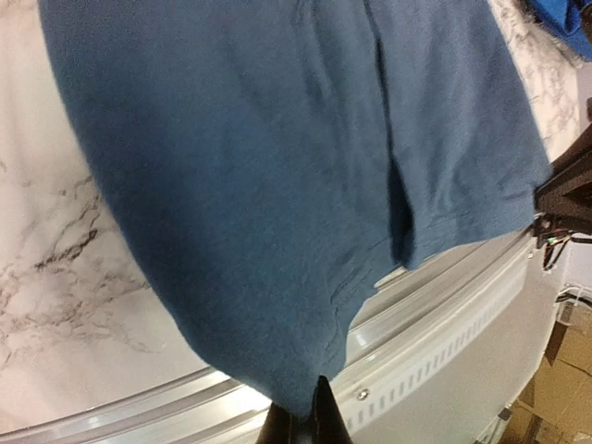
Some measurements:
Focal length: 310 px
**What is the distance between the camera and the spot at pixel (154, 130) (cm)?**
9.6

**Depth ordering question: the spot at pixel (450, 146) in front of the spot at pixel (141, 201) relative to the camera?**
no

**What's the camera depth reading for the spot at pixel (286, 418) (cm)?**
6.8

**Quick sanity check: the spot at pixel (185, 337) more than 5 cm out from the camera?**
yes

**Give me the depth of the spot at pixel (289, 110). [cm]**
12.0

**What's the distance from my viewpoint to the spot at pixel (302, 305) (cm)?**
13.7

